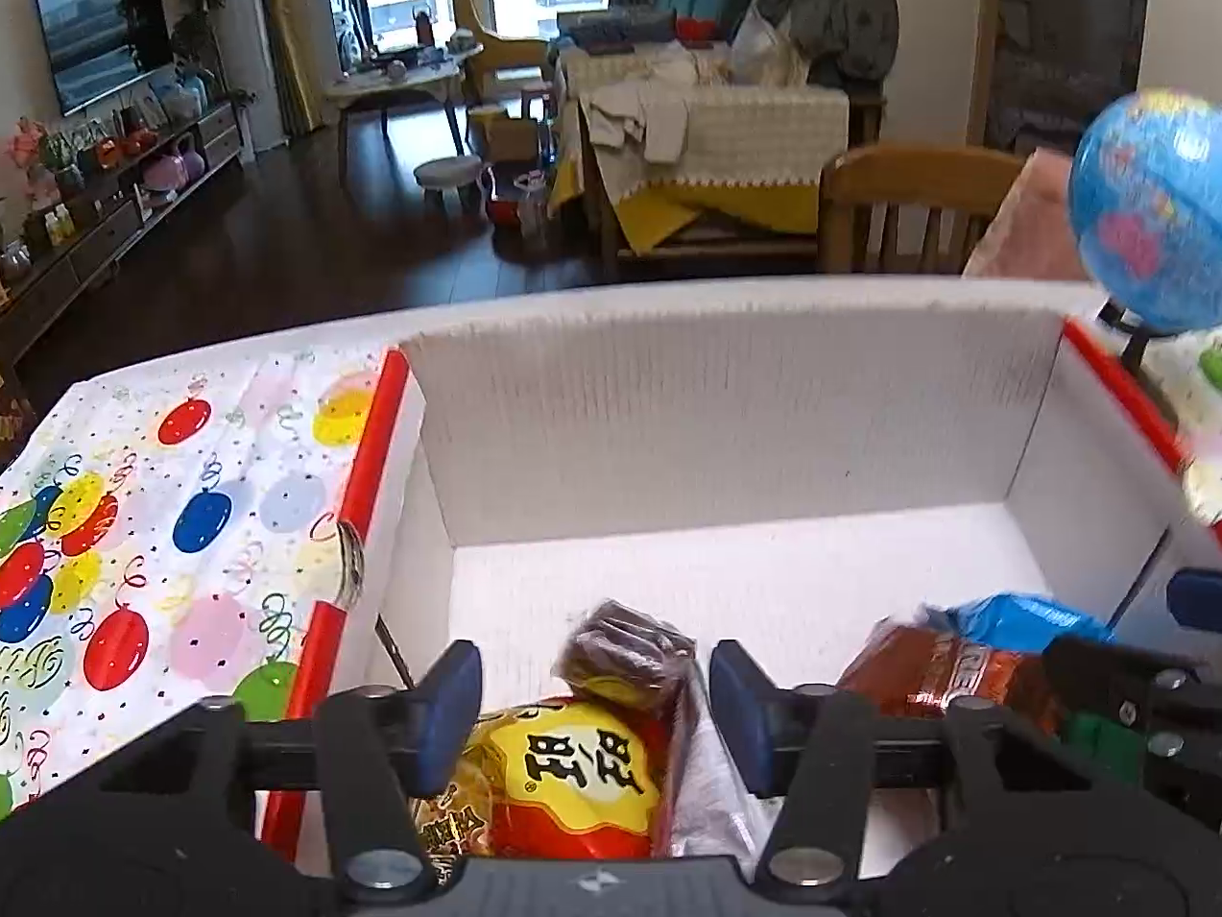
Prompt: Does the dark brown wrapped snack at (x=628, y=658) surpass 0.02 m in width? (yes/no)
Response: yes

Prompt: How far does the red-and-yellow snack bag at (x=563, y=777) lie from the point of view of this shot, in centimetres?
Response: 17.1 cm

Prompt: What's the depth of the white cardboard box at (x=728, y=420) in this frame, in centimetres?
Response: 28.2 cm

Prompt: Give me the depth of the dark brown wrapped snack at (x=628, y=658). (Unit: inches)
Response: 7.8 in

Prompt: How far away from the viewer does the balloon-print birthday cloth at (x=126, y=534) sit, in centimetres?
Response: 33.8 cm

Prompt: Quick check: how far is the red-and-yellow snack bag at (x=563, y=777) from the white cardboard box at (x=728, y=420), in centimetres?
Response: 16.1 cm

